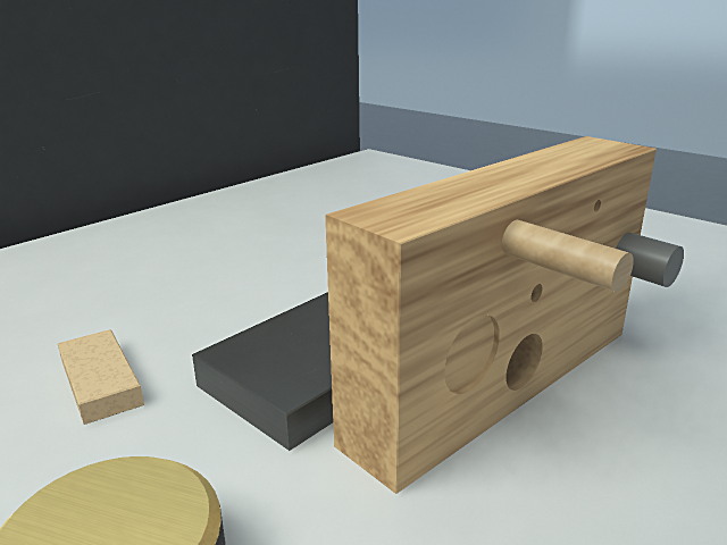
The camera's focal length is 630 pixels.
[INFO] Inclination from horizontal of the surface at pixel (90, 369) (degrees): 0
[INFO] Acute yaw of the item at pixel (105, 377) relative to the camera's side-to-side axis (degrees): 58
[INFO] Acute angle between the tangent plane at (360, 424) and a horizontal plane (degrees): 90
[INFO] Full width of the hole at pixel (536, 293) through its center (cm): 1.0
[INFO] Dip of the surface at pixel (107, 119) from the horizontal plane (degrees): 90
